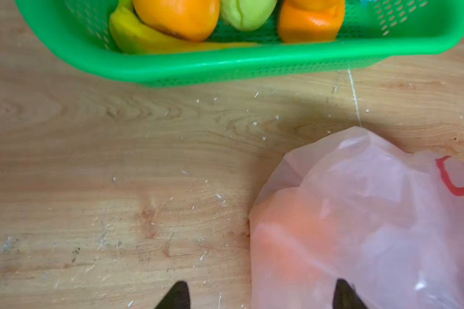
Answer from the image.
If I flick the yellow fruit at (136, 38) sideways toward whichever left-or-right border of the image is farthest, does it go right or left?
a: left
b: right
b
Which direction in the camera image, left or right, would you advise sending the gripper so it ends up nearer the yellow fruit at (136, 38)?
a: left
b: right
a
